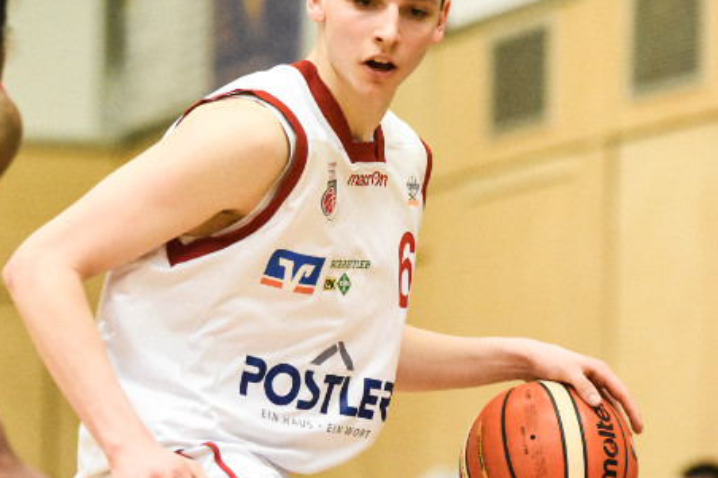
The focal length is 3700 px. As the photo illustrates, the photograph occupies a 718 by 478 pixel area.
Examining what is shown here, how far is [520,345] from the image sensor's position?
733 centimetres

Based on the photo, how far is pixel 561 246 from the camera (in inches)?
753

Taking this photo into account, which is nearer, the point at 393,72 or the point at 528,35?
the point at 393,72

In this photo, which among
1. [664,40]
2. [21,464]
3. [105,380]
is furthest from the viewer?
[664,40]

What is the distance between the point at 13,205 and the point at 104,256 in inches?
846

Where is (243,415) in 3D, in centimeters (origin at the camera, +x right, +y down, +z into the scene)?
(-20, 30, 638)

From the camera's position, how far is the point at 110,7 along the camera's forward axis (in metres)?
27.5

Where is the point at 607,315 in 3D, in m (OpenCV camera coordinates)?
(1.24, 0.38, 18.42)

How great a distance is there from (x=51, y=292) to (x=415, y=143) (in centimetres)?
146

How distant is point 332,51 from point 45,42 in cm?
2076

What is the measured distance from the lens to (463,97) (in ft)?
68.1

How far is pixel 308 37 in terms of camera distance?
2274 centimetres

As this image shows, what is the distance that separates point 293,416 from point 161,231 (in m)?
0.55

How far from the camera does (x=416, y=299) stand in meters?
21.2

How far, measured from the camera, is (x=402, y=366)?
7.36 meters

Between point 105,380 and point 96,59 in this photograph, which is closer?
point 105,380

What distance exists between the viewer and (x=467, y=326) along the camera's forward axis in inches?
796

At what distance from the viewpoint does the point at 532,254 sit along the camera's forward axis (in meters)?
19.5

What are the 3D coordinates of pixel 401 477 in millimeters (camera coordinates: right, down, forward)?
(242, 1370, 21294)

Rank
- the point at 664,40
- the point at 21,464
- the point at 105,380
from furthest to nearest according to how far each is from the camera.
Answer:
1. the point at 664,40
2. the point at 105,380
3. the point at 21,464

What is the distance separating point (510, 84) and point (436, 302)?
150 centimetres

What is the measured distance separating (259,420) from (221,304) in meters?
0.21
